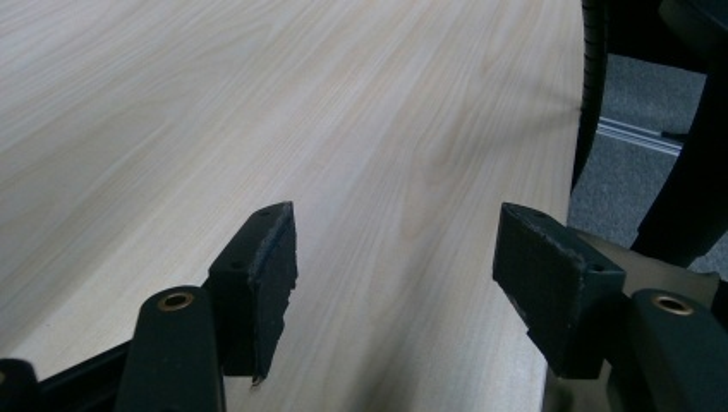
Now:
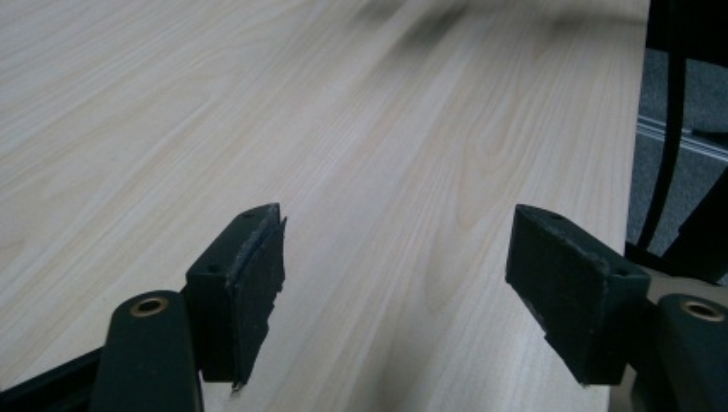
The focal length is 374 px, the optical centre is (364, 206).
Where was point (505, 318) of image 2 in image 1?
[445, 325]
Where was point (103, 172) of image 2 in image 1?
[55, 198]
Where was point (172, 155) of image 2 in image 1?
[125, 178]
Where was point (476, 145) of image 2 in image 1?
[423, 157]
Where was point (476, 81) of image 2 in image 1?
[425, 95]
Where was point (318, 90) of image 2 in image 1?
[272, 109]
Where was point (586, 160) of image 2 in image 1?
[528, 168]
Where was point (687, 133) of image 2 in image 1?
[656, 134]
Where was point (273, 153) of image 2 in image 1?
[225, 173]
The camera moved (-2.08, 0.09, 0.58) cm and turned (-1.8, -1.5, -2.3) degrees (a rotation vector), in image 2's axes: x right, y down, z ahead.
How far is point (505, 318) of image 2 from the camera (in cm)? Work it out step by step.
In image 1: (445, 325)
Lens distortion: small
With the camera's turn undone = (445, 325) rotated by (1.8, 1.5, 2.3) degrees = (450, 316)
Disparity in x = 450 - 505 = -55 px
Pixels from centre = 450 - 364 = 86 px
Depth = (focal length · move right - pixels from centre · move ahead) / disparity = (374 · (-2.08) - 86 · 0.58) / (-55) = (-777.92 - 49.88) / (-55) = -827.8 / (-55) = 15.1 cm
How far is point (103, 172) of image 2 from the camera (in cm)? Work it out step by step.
In image 1: (55, 198)
Lens distortion: small
With the camera's turn undone = (55, 198) rotated by (1.8, 1.5, 2.3) degrees = (71, 175)
Disparity in x = 71 - 103 = -32 px
Pixels from centre = 71 - 364 = -293 px
Depth = (focal length · move right - pixels from centre · move ahead) / disparity = (374 · (-2.08) - (-293) · 0.58) / (-32) = (-777.92 - (-169.94)) / (-32) = -607.98 / (-32) = 19.0 cm
